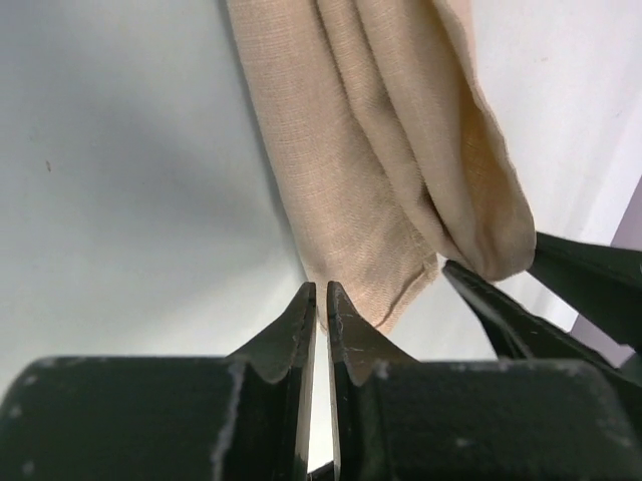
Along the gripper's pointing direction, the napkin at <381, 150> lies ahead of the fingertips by 5 cm.
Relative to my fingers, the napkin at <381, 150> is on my right.
